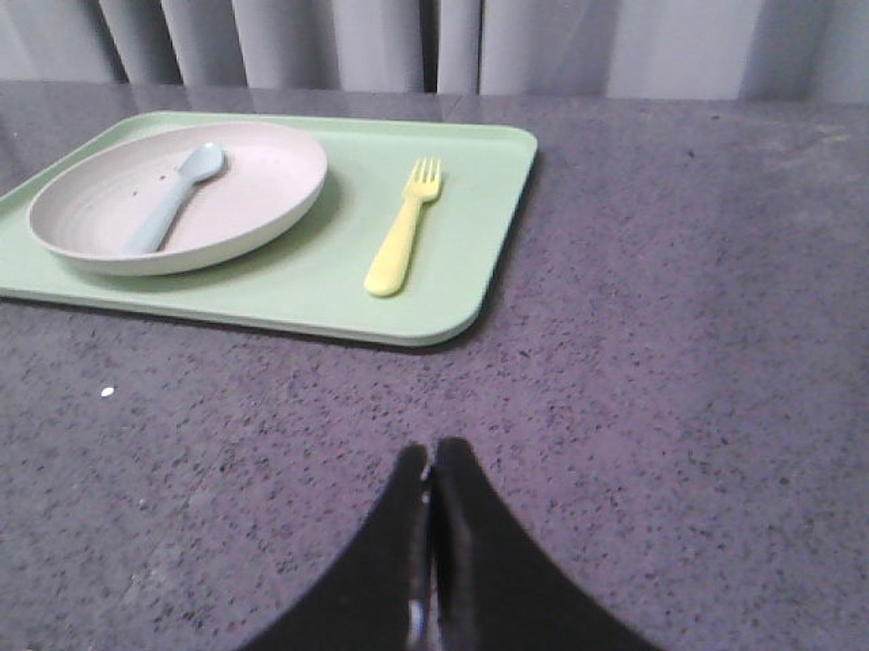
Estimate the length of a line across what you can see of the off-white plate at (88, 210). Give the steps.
Physical span ≈ 18.7 cm
Edge pixels: (36, 236), (326, 164)
Span in pixels = sqrt((326 - 36)^2 + (236 - 164)^2) = 299 px
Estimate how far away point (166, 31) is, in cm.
71.6
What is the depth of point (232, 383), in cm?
33.6
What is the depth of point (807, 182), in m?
0.460
